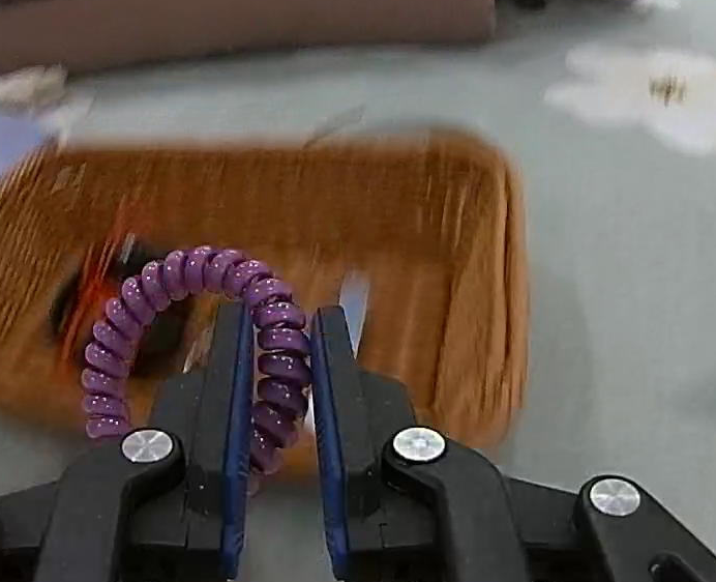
The surface at (122, 491) from the surface at (664, 410), distance? Round it. Spell it out. nine inches
Quick one: depth of the surface at (307, 354)? Round it. Spell it out. five inches
Which of the surface at (122, 491) or the surface at (464, 96) is the shorter distance from the camera? the surface at (122, 491)
Does the camera see the surface at (290, 312) at a greater distance than the surface at (576, 73)? True or false? false
